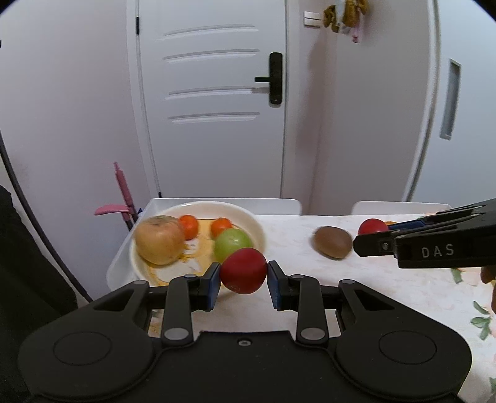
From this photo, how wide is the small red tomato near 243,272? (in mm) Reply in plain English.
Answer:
I'd estimate 27 millimeters.
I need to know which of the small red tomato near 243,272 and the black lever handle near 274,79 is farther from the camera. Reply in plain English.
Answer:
The black lever handle.
